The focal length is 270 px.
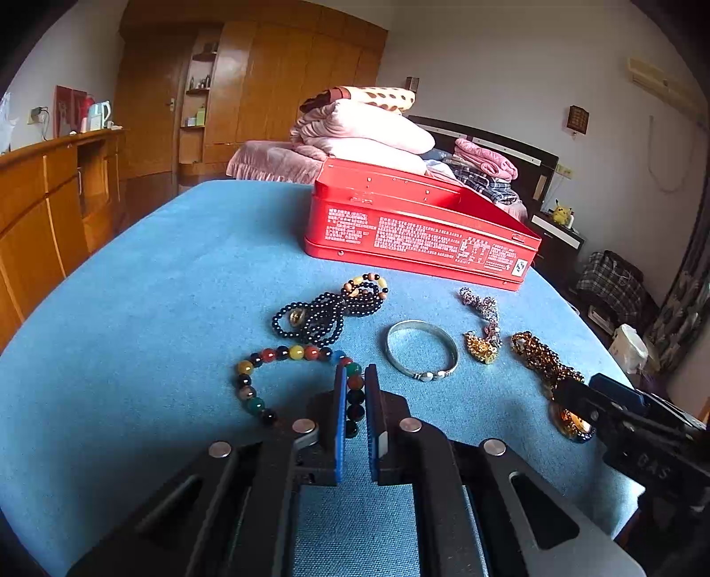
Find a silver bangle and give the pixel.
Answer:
[420, 351]

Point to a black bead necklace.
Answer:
(326, 309)

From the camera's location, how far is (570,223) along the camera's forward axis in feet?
5.196

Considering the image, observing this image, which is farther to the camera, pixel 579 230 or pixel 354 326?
pixel 579 230

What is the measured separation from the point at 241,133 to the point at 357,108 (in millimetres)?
2462

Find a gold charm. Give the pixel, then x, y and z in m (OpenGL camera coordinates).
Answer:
[482,337], at (0.096, -0.027, -0.190)

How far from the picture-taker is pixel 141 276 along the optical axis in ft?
0.564

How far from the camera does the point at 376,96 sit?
3.342 ft

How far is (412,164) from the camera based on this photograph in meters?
1.321

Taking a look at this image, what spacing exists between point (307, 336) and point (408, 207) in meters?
0.141

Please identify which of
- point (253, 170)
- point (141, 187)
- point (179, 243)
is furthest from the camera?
point (141, 187)

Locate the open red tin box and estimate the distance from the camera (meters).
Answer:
[417, 231], 0.232 meters

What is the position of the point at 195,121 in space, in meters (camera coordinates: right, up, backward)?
(-1.892, 2.145, -2.287)

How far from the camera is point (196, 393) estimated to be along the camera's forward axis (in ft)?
0.367

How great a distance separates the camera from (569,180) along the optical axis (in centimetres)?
167.1

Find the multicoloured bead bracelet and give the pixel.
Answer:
(284, 355)

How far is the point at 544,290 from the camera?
307mm

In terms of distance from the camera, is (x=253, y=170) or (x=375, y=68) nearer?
(x=253, y=170)

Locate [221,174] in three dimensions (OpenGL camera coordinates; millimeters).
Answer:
(-1585, 1521, -2695)

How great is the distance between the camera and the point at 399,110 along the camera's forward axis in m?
1.138

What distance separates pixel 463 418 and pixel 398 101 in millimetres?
1451

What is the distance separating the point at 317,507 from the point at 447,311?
171 millimetres
